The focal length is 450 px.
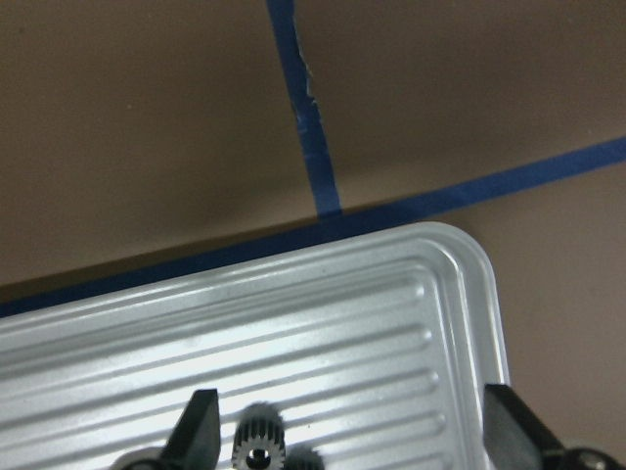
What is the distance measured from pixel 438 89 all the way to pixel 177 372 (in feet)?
0.498

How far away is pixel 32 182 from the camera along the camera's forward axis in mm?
168

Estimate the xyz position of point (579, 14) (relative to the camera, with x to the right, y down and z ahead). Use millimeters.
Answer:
(105, -87, 179)

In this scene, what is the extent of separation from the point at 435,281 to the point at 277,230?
0.068 metres

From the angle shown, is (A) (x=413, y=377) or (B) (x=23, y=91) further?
(A) (x=413, y=377)

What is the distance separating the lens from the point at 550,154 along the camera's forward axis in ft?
0.609

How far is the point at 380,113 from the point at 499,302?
93 millimetres

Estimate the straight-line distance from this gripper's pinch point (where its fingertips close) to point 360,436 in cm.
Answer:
4.3

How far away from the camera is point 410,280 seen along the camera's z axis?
18.5 centimetres

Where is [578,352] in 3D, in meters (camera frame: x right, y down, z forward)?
(0.115, 0.052, 0.199)

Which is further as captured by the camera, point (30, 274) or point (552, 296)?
point (552, 296)

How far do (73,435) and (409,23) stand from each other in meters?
0.208

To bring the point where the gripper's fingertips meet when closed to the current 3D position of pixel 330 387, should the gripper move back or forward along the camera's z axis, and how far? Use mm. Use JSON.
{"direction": "forward", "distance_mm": 28}

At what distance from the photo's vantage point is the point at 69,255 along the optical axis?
0.566 ft

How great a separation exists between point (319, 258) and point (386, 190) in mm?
38

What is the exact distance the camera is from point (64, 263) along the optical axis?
6.80 inches

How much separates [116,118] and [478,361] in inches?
6.81

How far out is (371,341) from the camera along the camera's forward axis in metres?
0.187

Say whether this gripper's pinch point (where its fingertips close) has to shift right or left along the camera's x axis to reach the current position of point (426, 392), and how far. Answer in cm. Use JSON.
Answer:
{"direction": "right", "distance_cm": 3.6}

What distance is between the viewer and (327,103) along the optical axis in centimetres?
17.4

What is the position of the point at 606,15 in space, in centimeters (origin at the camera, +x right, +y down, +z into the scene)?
(11.7, -8.8, 18.0)

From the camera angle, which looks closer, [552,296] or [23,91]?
[23,91]

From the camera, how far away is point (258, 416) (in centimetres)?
18.7

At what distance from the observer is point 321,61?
0.564ft

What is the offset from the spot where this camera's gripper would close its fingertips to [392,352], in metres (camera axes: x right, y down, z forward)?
(0.020, -0.009, 0.029)
